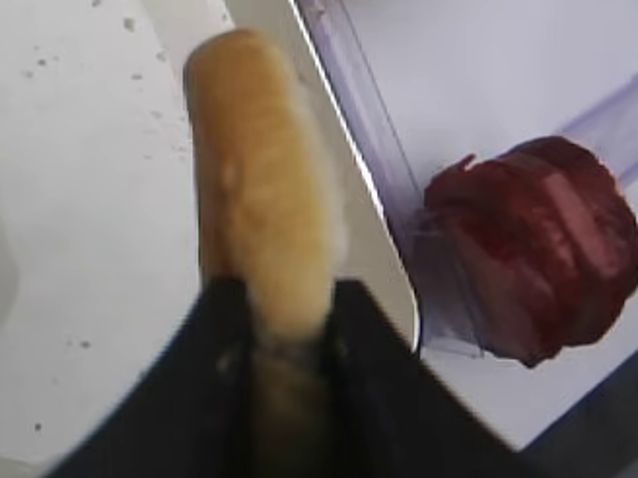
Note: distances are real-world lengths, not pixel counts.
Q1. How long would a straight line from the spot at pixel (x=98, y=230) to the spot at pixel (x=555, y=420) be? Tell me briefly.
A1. Looks like 20.0 cm.

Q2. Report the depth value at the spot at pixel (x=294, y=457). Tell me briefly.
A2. Estimated at 10.8 cm.

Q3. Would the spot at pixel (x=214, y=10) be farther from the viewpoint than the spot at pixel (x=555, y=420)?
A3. no

